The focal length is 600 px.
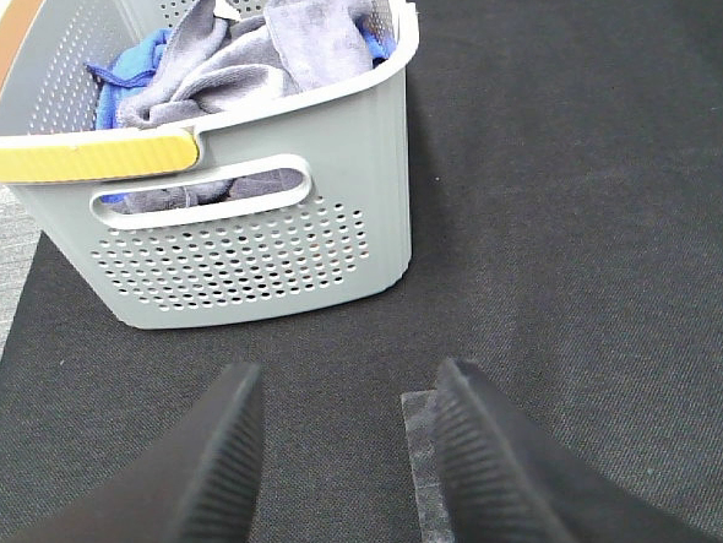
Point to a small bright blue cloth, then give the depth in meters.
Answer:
[117, 82], 0.499 meters

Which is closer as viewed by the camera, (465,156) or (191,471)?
(191,471)

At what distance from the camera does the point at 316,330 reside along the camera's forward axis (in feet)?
1.41

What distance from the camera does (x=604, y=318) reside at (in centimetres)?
41.1

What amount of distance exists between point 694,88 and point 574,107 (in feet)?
0.35

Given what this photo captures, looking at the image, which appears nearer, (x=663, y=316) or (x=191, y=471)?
(x=191, y=471)

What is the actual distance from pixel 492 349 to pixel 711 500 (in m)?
0.14

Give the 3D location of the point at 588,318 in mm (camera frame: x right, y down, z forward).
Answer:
(152, 31, 412)

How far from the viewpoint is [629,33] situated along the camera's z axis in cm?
60.8

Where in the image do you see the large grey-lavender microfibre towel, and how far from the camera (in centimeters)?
(250,54), 51.1 centimeters

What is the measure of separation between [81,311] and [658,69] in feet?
1.80

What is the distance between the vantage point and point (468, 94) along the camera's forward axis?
22.73 inches

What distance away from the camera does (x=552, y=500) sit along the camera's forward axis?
0.07 meters

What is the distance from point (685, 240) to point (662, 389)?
0.12 meters

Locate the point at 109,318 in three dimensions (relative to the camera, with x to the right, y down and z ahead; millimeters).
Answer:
(-191, 35, 458)

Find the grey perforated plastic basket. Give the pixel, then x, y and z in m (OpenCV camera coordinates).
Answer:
[264, 261], at (-0.062, -0.006, 0.384)

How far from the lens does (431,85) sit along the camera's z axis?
594mm

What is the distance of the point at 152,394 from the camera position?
0.41m

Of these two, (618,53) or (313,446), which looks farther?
(618,53)

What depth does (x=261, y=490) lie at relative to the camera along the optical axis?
365mm
